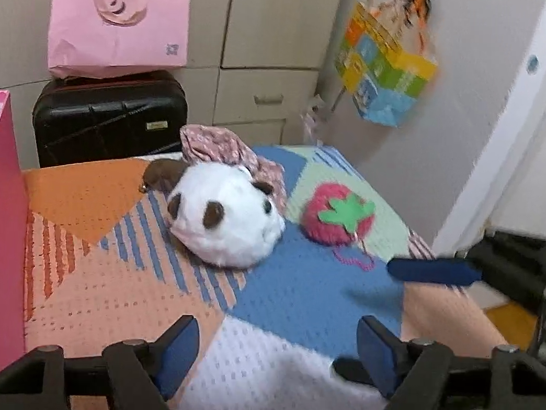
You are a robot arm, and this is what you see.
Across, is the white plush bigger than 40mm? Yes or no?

Yes.

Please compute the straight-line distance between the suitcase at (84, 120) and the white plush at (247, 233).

Estimated: 658mm.

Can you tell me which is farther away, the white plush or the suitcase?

The suitcase is deeper.

